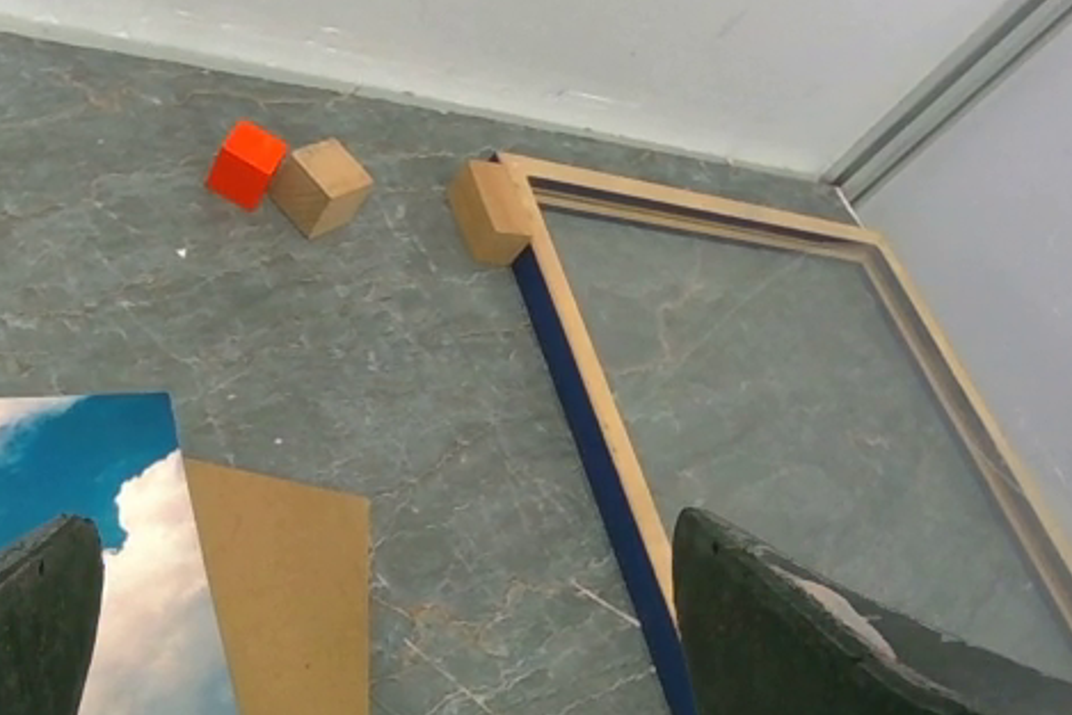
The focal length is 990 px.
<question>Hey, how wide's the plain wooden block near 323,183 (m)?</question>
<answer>0.04 m</answer>
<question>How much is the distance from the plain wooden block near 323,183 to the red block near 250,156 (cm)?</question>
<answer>3 cm</answer>
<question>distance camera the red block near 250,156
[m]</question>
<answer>0.44 m</answer>
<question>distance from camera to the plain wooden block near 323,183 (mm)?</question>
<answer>447 mm</answer>
